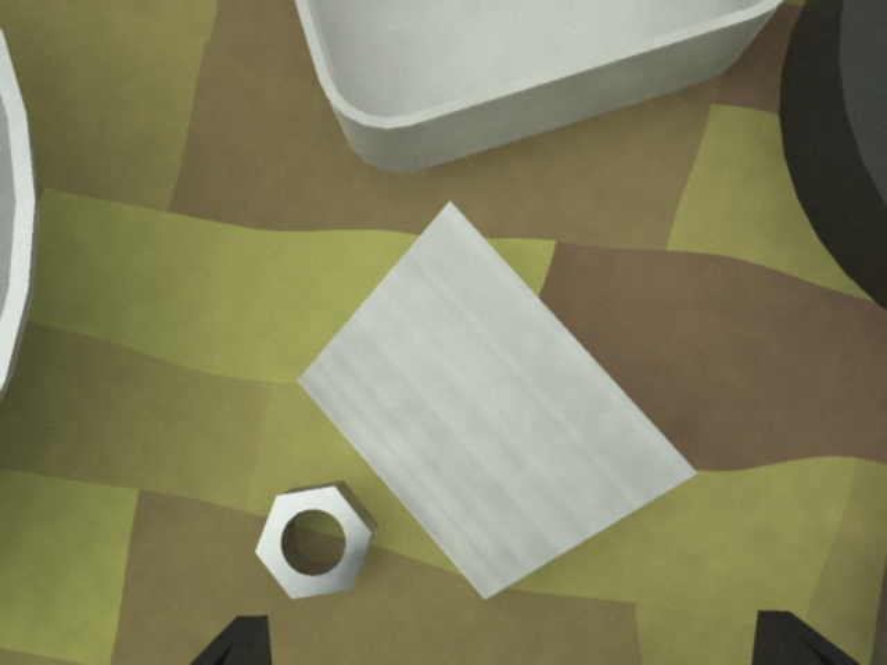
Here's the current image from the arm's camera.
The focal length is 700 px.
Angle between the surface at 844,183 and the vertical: 0°
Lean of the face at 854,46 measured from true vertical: 90°
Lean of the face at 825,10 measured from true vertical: 0°
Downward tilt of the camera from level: 85°
